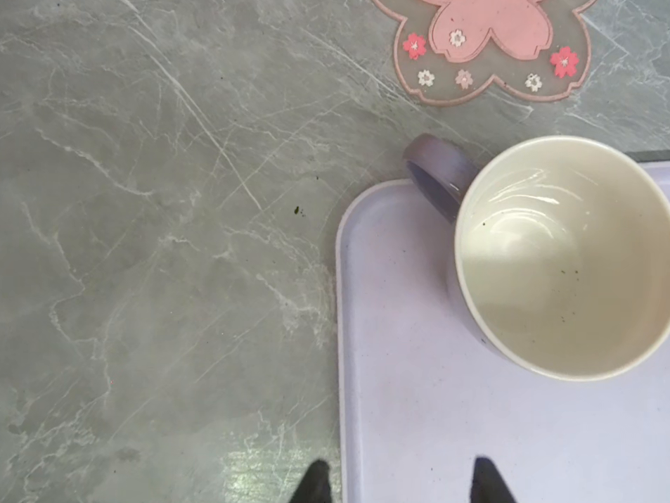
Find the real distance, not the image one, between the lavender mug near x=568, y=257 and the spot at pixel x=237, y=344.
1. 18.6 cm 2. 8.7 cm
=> 1
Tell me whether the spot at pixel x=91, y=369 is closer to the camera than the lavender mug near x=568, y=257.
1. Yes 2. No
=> 2
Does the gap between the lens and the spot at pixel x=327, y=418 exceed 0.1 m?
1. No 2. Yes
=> 2
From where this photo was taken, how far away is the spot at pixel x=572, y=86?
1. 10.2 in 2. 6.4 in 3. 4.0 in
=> 1
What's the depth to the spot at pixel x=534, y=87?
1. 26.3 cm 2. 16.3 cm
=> 1
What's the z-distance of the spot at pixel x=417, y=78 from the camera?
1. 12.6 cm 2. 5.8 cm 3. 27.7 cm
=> 3
